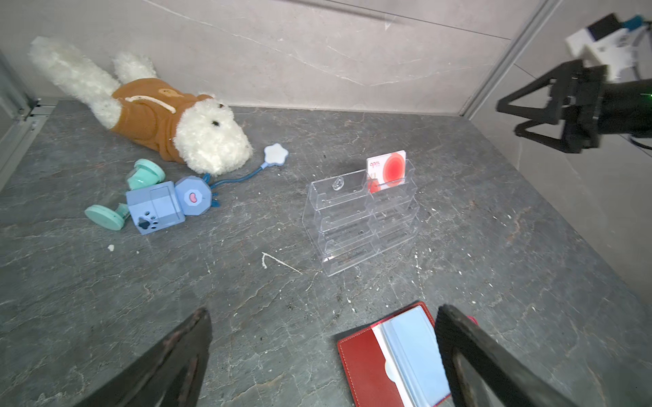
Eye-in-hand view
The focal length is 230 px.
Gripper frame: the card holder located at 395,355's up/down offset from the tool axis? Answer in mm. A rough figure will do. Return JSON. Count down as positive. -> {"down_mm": 228}
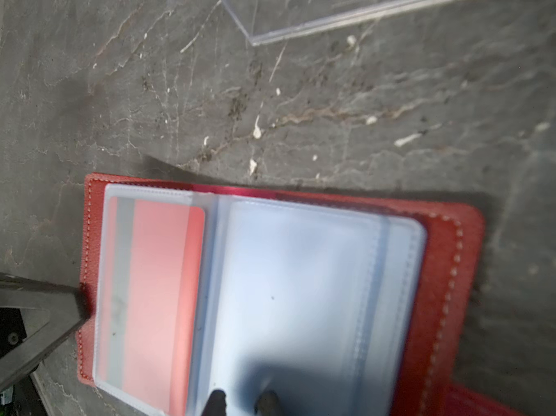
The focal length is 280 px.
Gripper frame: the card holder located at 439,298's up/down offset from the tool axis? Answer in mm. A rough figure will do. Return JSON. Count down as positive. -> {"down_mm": -45}
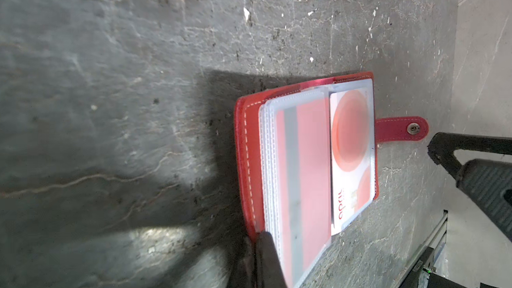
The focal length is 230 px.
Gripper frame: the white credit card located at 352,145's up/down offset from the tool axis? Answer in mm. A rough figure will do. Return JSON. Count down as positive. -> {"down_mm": -5}
